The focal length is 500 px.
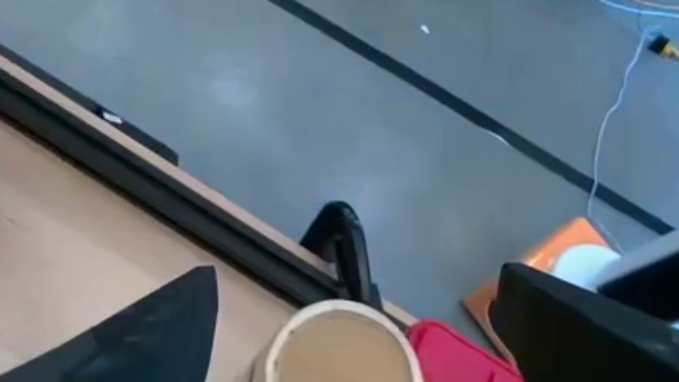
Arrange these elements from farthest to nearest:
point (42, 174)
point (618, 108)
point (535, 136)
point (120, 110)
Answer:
point (618, 108) > point (535, 136) > point (120, 110) > point (42, 174)

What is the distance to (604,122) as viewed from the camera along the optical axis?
202.9 cm

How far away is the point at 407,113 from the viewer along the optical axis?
1677 millimetres

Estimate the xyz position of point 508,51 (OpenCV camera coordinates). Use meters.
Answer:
(0.669, -0.552, 2.053)

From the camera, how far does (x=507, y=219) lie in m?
1.588

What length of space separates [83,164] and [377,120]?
53.66 inches

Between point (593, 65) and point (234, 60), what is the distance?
1551 millimetres

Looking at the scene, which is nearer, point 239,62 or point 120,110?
point 120,110

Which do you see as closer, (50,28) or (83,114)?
(83,114)

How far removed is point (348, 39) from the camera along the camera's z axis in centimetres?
176.4

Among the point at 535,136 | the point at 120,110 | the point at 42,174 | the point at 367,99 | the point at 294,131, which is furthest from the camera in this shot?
the point at 535,136

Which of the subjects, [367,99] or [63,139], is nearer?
[63,139]

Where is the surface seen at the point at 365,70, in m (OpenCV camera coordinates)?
(0.086, -0.405, 1.713)

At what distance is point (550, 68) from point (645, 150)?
19.04 inches

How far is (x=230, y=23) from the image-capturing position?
1604mm

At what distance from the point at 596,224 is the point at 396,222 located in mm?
748

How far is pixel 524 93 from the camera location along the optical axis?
1.947 meters

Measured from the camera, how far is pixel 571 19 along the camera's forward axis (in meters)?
2.325

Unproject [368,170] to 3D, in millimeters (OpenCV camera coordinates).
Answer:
(84, -61, 1499)

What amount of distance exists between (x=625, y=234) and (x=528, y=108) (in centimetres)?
55.2

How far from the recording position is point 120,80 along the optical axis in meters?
1.348

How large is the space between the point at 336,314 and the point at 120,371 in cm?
12.9

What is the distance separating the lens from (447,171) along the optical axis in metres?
1.605
